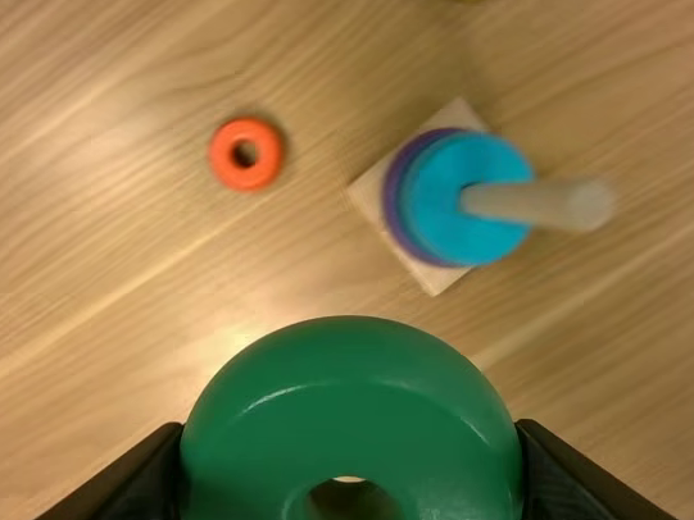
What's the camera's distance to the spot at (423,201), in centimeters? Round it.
23
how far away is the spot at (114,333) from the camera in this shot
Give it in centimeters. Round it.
32
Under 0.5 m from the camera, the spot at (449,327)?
Yes
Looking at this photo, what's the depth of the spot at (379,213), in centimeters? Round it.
29
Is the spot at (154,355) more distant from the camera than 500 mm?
No
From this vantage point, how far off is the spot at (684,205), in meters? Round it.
0.32
